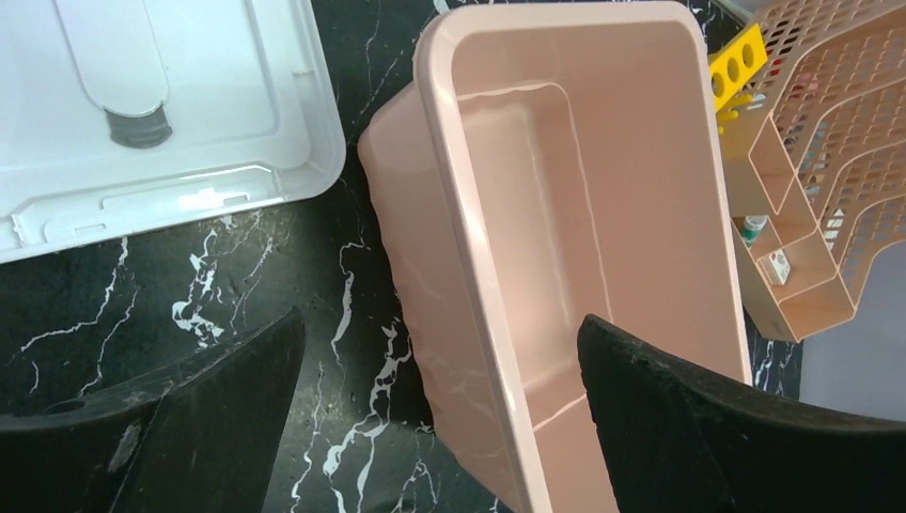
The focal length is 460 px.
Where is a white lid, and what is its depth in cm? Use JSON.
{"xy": [127, 70], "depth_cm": 24.6}
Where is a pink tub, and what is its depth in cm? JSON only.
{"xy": [539, 154], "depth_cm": 40.2}
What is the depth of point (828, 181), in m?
0.554
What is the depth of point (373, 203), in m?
0.314
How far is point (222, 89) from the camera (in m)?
0.270
